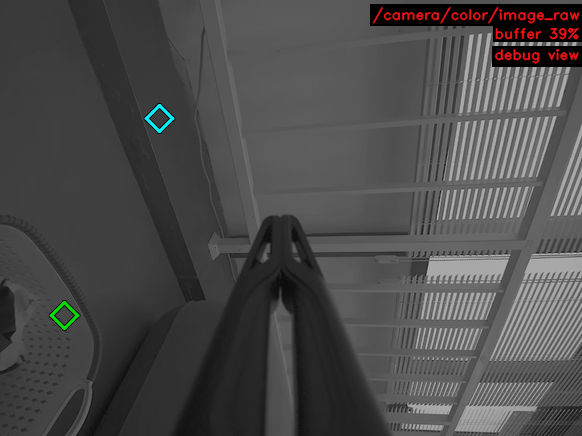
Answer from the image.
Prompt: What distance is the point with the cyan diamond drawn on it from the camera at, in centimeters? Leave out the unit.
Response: 71.1

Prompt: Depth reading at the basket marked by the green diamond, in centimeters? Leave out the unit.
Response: 40.0

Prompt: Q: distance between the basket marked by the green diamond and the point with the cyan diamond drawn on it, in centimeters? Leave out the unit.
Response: 50.3

